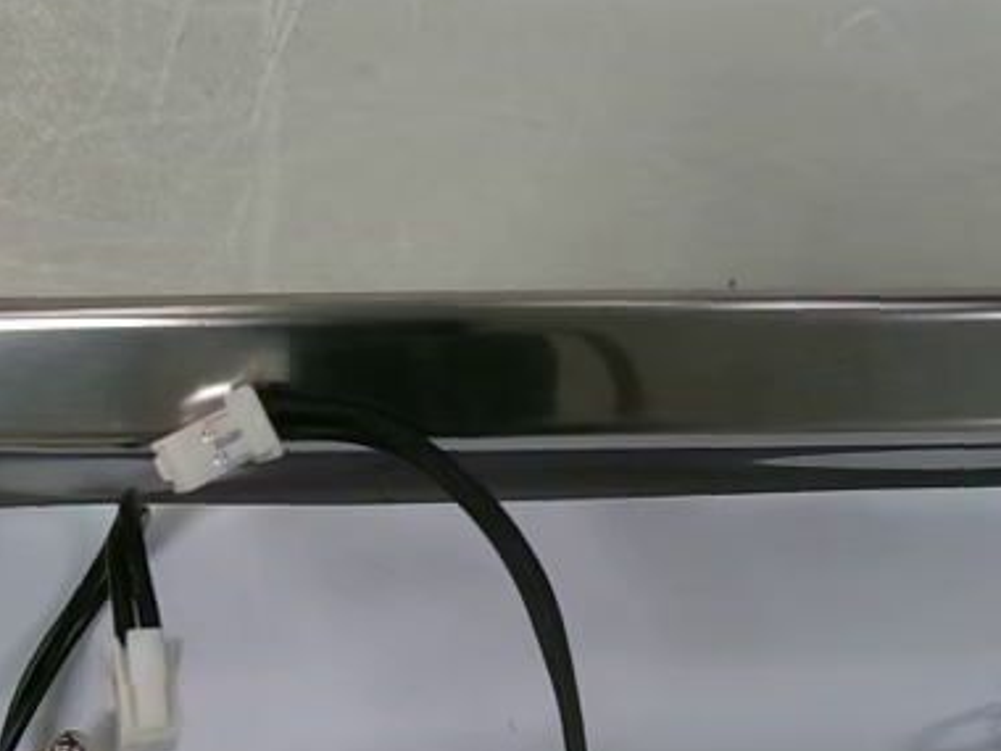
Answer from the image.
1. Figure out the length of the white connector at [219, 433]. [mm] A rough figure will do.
10 millimetres
